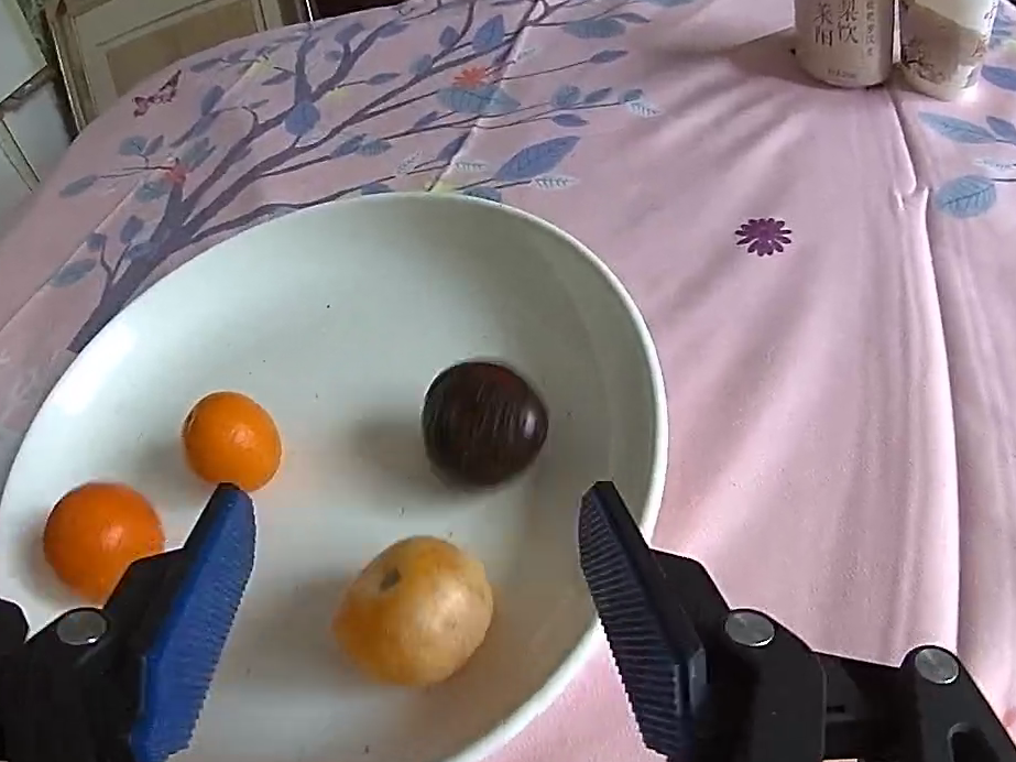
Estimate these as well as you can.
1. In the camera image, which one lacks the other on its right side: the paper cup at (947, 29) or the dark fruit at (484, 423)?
the paper cup
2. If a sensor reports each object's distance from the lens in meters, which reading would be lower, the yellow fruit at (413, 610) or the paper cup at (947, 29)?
the yellow fruit
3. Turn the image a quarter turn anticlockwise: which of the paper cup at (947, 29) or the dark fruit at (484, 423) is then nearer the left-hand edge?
the paper cup
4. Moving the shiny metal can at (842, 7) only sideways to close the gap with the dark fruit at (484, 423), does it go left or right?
left
